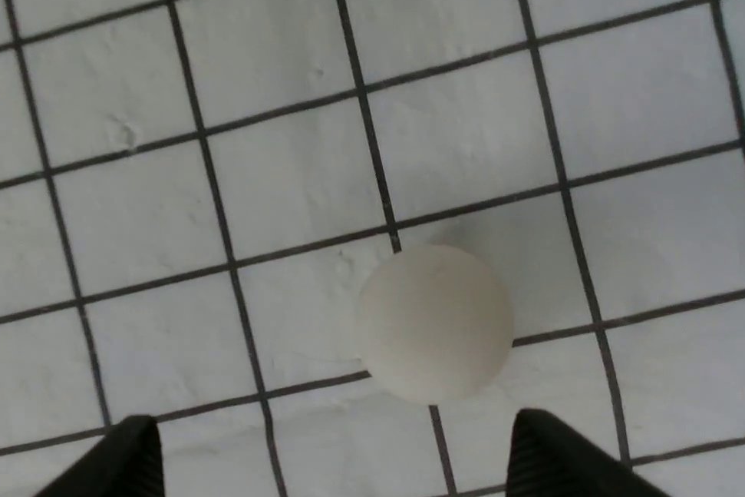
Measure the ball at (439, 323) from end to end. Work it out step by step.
True size ≈ 4.5 cm
Endpoints: (355, 333), (512, 315)
Size in pixels = √((512 - 355)² + (333 - 315)²) = 158 px
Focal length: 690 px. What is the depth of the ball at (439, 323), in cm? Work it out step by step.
Depth = focal length × true size / size in pixels = 690 × 4.5 / 158 = 19.7 cm
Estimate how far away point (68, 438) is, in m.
0.225
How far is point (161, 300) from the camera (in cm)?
22.0
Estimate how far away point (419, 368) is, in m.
0.199
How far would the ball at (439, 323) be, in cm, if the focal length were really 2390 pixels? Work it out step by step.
Depth = focal length × true size / size in pixels = 2390 × 4.5 / 158 = 68.1 cm
